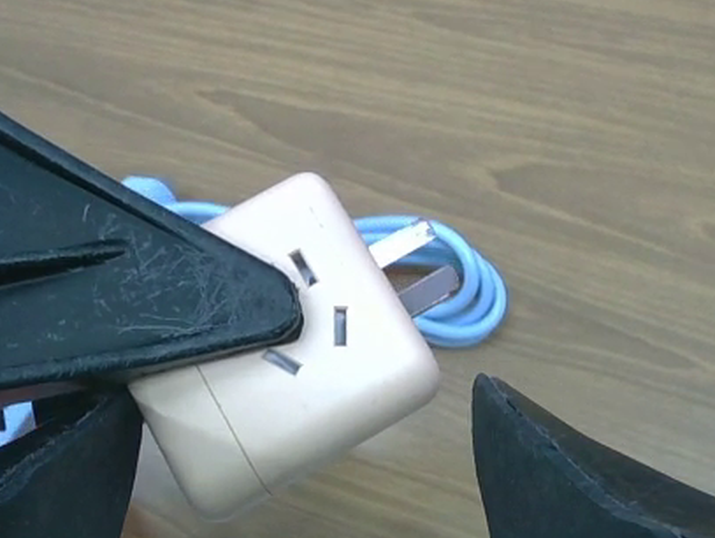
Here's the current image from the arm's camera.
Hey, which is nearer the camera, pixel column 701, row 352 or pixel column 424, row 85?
pixel column 701, row 352
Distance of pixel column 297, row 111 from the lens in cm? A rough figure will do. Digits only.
42
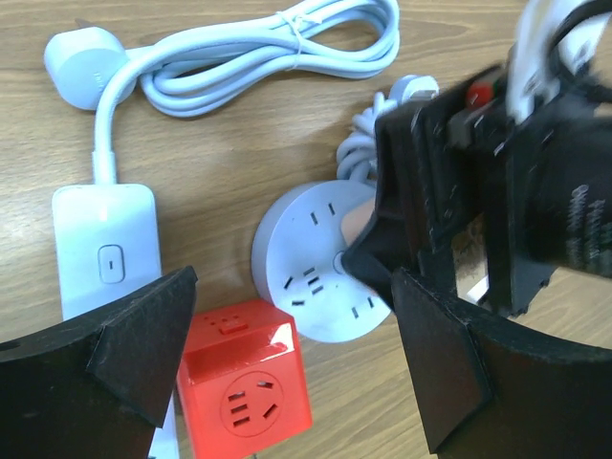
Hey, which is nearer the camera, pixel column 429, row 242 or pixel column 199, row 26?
pixel column 429, row 242
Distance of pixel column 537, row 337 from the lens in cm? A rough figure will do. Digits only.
8
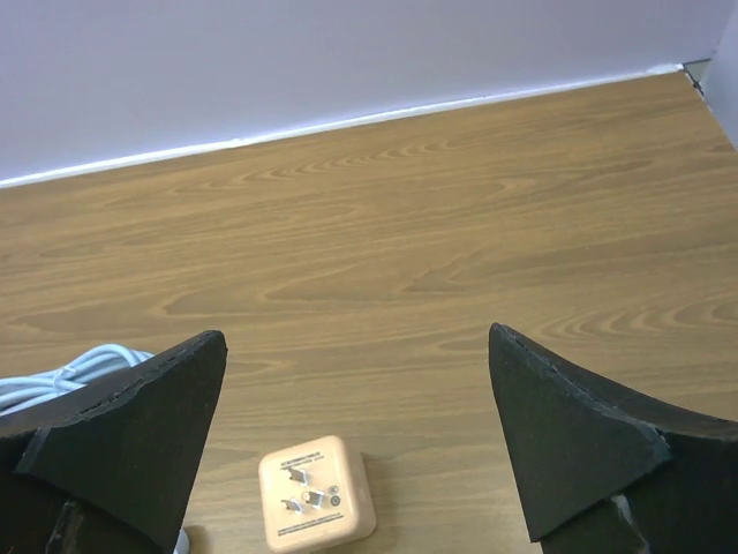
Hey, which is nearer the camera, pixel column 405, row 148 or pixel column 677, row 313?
pixel column 677, row 313
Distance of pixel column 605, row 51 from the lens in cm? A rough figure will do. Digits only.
49
